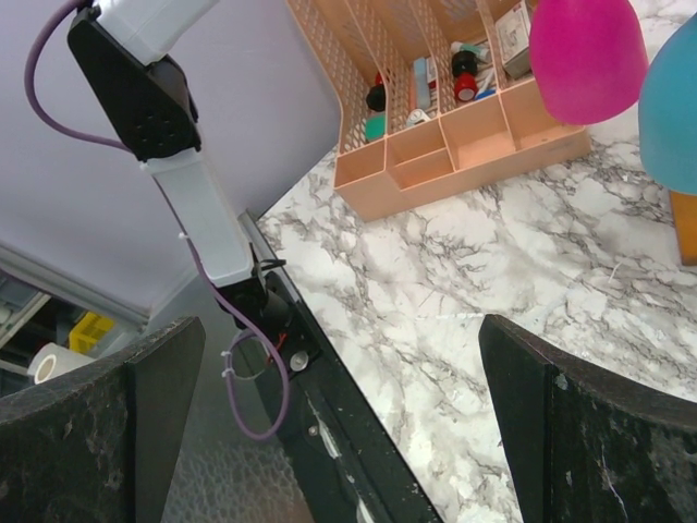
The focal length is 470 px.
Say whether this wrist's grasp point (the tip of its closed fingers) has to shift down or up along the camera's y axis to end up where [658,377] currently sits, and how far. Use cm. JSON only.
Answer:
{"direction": "down", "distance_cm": 8.6}

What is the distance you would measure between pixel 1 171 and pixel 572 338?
2.602ft

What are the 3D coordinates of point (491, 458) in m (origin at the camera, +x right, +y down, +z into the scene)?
(0.142, 0.195, 0.462)

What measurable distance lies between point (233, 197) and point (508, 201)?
1.683ft

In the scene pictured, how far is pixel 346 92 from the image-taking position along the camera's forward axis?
2.550ft

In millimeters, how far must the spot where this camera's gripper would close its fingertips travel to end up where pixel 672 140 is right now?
264

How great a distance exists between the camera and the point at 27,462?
0.235 ft

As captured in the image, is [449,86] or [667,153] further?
[449,86]

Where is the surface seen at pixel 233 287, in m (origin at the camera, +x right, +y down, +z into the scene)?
(-0.144, 0.032, 0.597)

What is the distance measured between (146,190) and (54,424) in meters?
0.800

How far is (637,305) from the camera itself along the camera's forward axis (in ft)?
1.502

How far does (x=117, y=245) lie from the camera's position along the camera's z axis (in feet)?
2.745

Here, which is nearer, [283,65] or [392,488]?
[392,488]

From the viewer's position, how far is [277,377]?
0.666 meters

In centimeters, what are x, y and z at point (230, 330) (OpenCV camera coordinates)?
(-19.2, 11.2, 77.2)

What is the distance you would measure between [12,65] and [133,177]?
8.47 inches

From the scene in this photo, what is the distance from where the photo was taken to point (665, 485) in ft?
0.194

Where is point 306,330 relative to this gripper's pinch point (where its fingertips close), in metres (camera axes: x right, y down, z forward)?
(-0.058, 0.079, 0.531)

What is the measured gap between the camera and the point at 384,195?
26.33 inches

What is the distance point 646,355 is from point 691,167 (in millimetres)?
213

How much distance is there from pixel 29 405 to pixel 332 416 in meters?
0.535

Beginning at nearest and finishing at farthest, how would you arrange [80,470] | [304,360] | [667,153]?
[80,470], [667,153], [304,360]

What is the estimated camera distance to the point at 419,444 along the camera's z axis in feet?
1.673

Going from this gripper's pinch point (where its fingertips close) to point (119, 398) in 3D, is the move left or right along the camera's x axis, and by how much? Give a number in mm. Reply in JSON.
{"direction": "left", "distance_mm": 46}

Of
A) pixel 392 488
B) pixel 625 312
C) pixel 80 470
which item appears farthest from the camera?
pixel 392 488

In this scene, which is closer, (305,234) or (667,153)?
(667,153)

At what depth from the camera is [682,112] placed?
0.897ft
